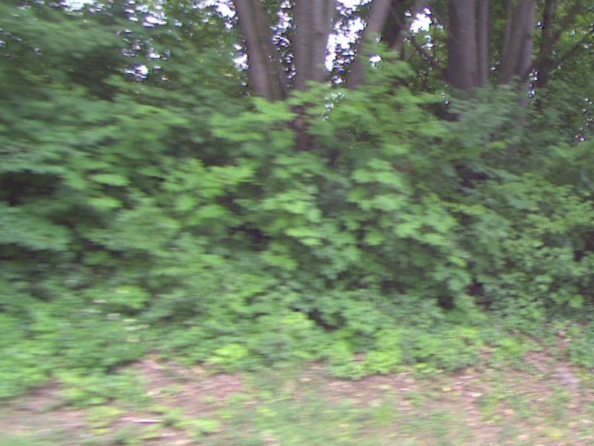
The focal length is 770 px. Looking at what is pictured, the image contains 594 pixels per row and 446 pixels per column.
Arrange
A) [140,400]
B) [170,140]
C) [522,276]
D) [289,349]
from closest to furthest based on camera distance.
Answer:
[140,400] < [289,349] < [170,140] < [522,276]

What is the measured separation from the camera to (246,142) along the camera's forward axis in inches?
269

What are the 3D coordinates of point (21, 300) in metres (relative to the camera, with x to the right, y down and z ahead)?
(-2.00, 0.55, 5.77)

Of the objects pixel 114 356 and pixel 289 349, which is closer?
pixel 114 356

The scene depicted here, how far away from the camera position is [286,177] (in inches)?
263

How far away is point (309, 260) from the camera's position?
678 centimetres

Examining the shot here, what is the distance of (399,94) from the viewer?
6.62 m

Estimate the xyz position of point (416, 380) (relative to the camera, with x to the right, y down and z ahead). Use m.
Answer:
(0.99, 1.26, 6.29)

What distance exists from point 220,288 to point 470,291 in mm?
3064

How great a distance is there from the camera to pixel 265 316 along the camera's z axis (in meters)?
6.30

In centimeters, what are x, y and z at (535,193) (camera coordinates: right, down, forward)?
(255, -30, 813)

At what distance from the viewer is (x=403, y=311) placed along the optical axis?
7182 mm

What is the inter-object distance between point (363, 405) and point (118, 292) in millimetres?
2009

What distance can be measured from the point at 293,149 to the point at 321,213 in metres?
1.19

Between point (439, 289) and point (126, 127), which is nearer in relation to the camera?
point (126, 127)

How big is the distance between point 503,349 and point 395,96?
2471mm

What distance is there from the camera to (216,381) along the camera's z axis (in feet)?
18.6

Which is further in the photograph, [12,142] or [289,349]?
[289,349]

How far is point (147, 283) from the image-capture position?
20.4ft

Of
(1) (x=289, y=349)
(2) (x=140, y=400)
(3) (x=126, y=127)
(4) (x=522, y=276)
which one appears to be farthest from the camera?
(4) (x=522, y=276)

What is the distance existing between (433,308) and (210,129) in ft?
8.59

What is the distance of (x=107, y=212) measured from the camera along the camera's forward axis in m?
6.49

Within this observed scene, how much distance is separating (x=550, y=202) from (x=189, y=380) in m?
4.73
